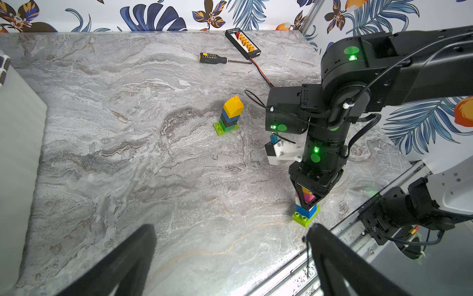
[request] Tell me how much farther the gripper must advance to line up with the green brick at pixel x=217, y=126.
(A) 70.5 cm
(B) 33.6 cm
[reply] (B)
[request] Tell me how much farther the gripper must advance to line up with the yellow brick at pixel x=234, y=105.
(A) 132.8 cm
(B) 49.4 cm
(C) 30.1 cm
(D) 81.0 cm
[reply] (C)
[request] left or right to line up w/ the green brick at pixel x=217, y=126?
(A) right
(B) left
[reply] (B)
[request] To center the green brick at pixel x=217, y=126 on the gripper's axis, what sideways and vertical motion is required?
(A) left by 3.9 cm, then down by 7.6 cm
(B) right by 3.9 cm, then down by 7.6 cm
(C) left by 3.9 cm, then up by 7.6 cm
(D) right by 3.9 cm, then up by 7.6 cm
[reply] (A)
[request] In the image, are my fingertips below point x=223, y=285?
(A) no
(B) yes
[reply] (A)
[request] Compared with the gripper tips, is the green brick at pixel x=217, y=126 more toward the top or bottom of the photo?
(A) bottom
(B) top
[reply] (B)
